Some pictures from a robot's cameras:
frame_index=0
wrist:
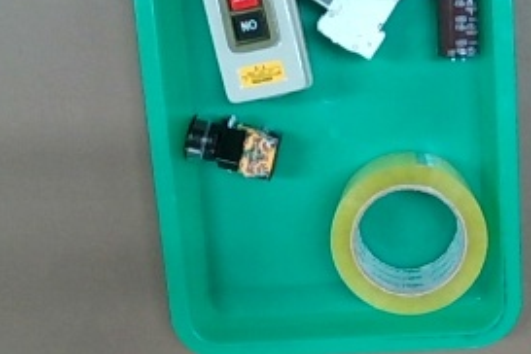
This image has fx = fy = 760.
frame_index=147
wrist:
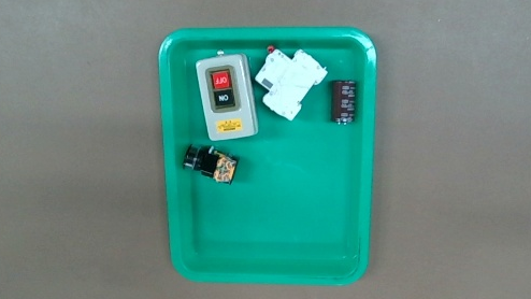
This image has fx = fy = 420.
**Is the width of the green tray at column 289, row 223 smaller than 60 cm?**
Yes.

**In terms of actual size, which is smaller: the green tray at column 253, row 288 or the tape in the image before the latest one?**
The tape.

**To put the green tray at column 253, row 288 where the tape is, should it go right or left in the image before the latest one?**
Right.

